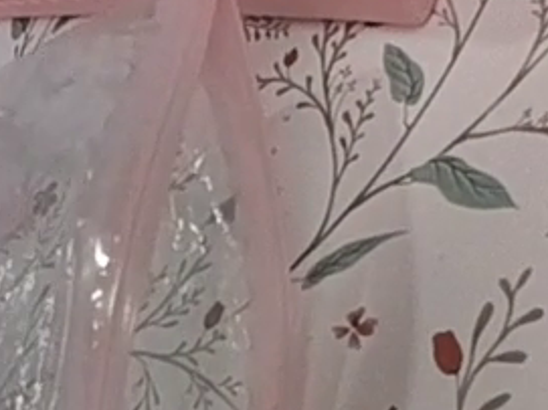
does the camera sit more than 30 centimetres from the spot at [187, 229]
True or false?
false

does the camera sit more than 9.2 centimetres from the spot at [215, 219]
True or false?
true

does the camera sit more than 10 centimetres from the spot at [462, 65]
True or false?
true

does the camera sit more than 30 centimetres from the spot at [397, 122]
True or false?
false

